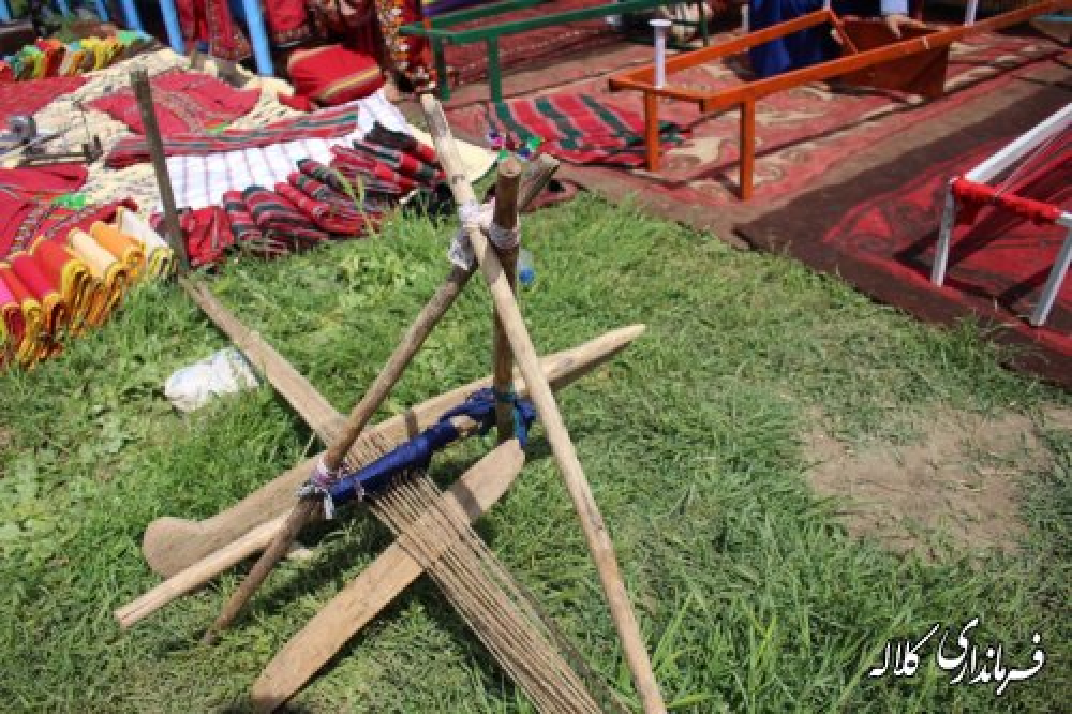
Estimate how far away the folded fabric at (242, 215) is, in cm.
403.5
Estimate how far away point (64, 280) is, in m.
3.418
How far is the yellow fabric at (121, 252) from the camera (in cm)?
363.5
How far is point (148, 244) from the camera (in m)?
3.785
